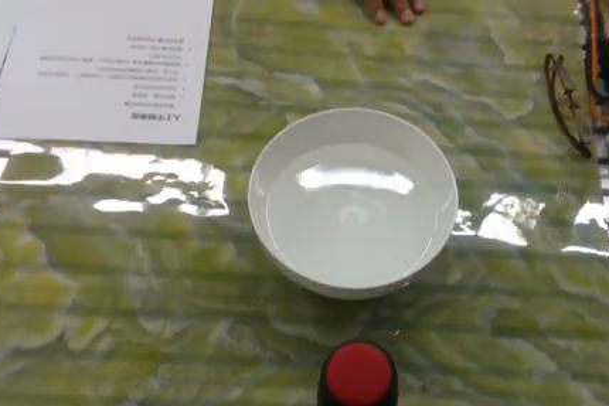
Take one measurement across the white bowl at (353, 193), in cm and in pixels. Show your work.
True size ≈ 17.5 cm
Opposite edges: (282, 131), (419, 268)
Apparent size = sqrt((419 - 282)^2 + (268 - 131)^2) = 194 px
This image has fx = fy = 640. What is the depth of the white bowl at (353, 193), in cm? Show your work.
Depth = focal length * true size / apparent size = 640 * 17.5 / 194 = 57.7 cm
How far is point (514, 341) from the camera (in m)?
0.59
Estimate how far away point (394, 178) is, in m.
0.62
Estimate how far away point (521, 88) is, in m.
0.73
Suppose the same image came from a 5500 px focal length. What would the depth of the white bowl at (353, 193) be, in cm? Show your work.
Depth = focal length * true size / apparent size = 5500 * 17.5 / 194 = 496.1 cm
